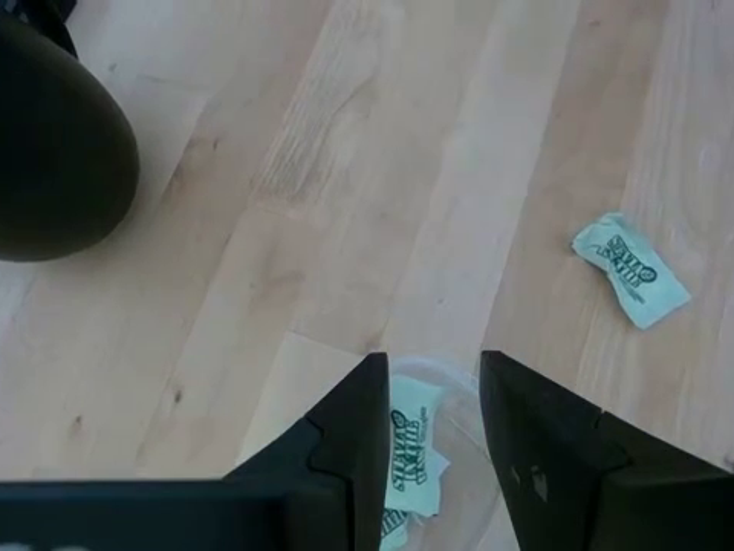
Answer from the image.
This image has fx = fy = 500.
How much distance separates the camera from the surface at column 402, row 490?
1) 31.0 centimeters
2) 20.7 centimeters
2
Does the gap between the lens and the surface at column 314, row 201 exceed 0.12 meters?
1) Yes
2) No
1
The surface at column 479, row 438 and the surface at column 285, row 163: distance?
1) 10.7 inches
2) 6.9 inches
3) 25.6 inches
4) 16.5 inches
2
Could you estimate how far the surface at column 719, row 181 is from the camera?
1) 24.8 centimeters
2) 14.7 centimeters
1
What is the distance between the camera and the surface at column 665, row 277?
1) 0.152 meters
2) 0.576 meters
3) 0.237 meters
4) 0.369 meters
3
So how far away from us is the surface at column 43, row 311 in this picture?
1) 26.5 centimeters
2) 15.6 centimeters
1
